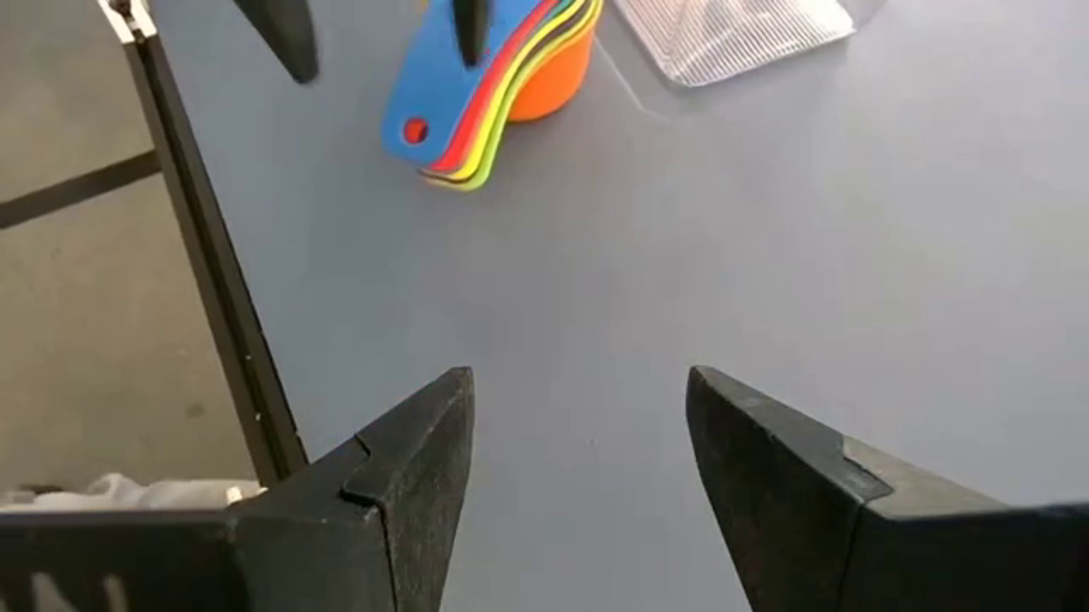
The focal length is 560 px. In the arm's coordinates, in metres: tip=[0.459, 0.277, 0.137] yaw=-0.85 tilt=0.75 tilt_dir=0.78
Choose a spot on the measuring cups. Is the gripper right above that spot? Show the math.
Measuring cups: at (496, 77)
Where the gripper would land: (586, 470)
Error right in the picture ≈ -0.032 m
Error up in the picture ≈ 0.140 m
Picture right, in the arm's axes = (cos(yaw), sin(yaw)) = (cos(-0.85), sin(-0.85)) = (0.660, -0.751)
Picture up, in the arm's axes = (-sin(yaw), cos(yaw)) = (0.751, 0.660)
Move = error right × picture right + error up × picture up = -0.032 × (0.660, -0.751) + 0.140 × (0.751, 0.660) = (0.084, 0.116) m
Target = tip + move = (0.459, 0.277) + (0.084, 0.116) = (0.543, 0.393) m
Distance to move = √(0.084² + 0.116²) = 0.143 m
Lined up (within 0.02 m)? 0.143 ≥ 0.02, so no
